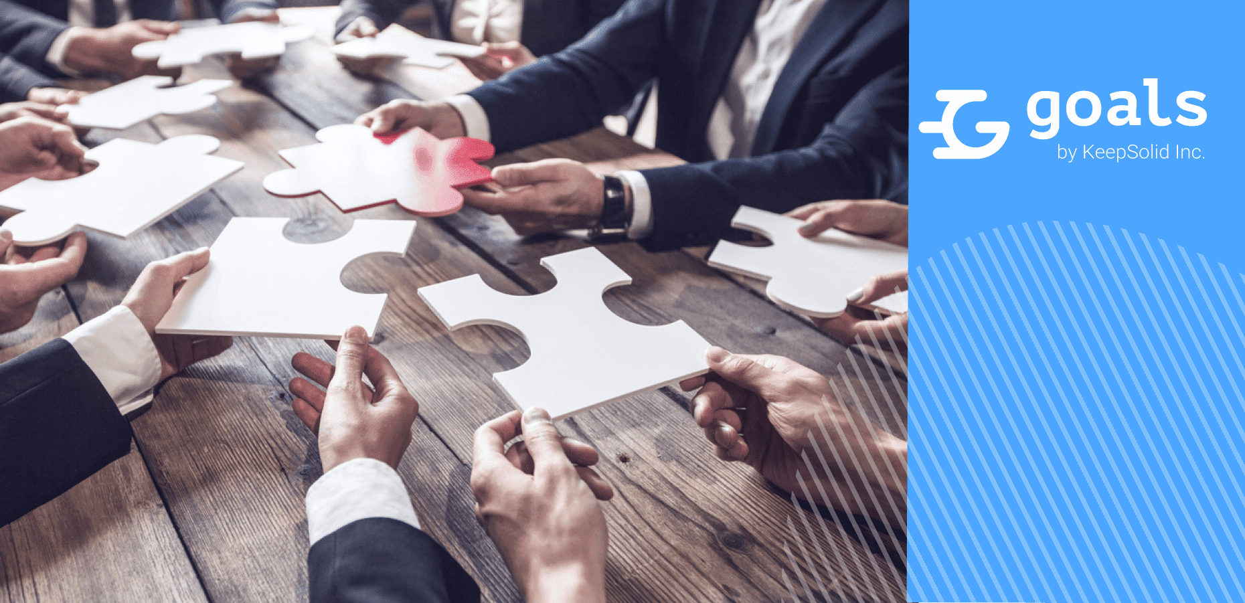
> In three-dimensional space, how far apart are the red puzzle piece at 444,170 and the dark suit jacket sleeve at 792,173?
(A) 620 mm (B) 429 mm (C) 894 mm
(B)
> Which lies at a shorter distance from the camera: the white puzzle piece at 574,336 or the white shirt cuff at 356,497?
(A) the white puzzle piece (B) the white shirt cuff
(B)
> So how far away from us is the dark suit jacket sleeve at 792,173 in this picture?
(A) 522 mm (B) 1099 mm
(B)
